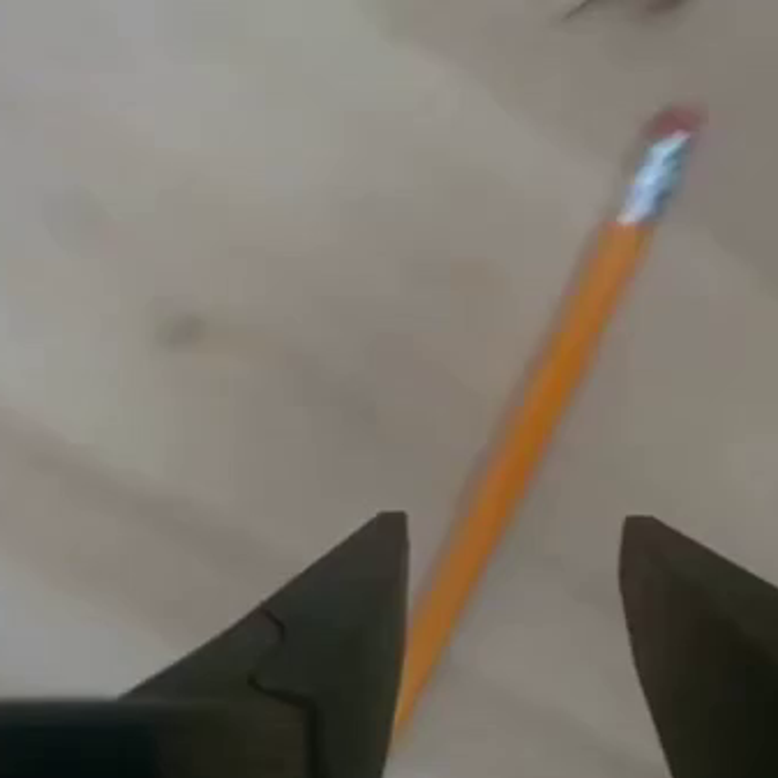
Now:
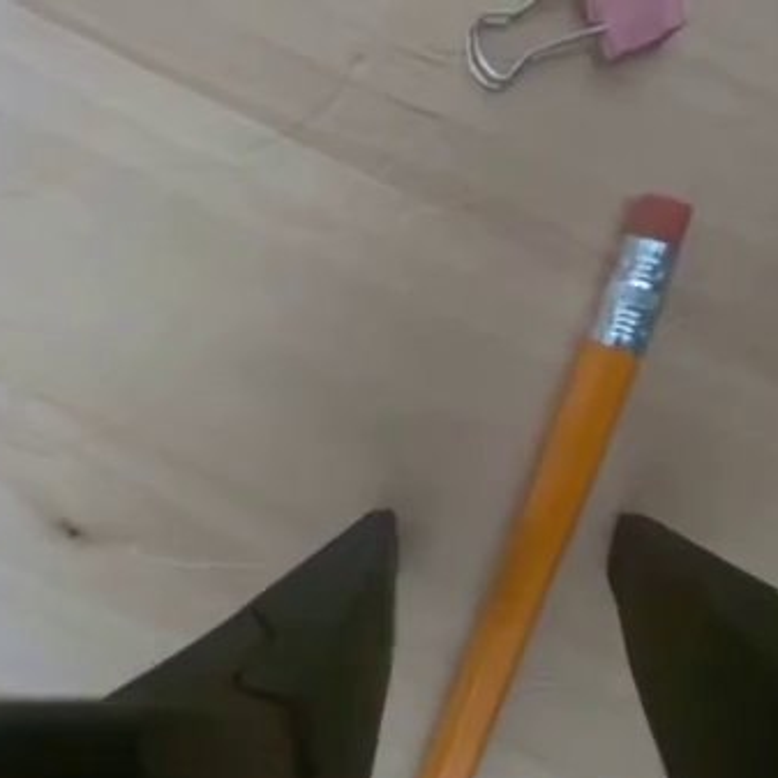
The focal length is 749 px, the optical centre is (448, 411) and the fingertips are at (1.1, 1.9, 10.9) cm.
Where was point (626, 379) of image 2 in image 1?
[639, 242]
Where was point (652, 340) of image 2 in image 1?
[661, 216]
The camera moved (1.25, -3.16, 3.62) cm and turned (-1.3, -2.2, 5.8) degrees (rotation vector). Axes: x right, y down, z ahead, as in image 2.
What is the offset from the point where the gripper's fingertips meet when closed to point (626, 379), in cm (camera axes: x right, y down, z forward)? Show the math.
In image 1: (639, 242)
Lens distortion: small
Corrected for the turn = (639, 242) rotated by (1.3, 2.2, -5.8) degrees = (652, 202)
Disparity in y = 202 − 379 = -177 px
Pixels from centre = 202 − 411 = -209 px
Depth = (focal length × move down − pixels from centre × move ahead) / disparity = (749 × (-3.16) − (-209) × 3.62) / (-177) = (-2366.84 − (-756.58)) / (-177) = -1610.26 / (-177) = 9.1 cm
Right of the camera = (x − centre x) × depth / focal length = (626 − 448) × 9.1 / 749 = 2.2 cm
Down from the camera = (y − centre y) × depth / focal length = (379 − 411) × 9.1 / 749 = -0.4 cm
Offset = (right, down, depth) − fingertips = (2.2, -0.4, 9.1) − (1.1, 1.9, 10.9) = (1.1, -2.3, -1.8) cm
If I closed now, would that point be between the fingertips? no
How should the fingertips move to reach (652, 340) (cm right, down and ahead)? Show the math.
In image 1: (661, 216)
Lens distortion: small
Corrected for the turn = (661, 216) rotated by (1.3, 2.2, -5.8) degrees = (672, 173)
Disparity in y = 173 − 340 = -167 px
Pixels from centre = 173 − 411 = -238 px
Depth = (focal length × move down − pixels from centre × move ahead) / disparity = (749 × (-3.16) − (-238) × 3.62) / (-167) = (-2366.84 − (-861.56)) / (-167) = -1505.28 / (-167) = 9.0 cm
Right of the camera = (x − centre x) × depth / focal length = (652 − 448) × 9.0 / 749 = 2.5 cm
Down from the camera = (y − centre y) × depth / focal length = (340 − 411) × 9.0 / 749 = -0.9 cm
Offset = (right, down, depth) − fingertips = (2.5, -0.9, 9.0) − (1.1, 1.9, 10.9) = (1.4, -2.8, -1.9) cm
If I closed now, would that point be between the fingertips? no
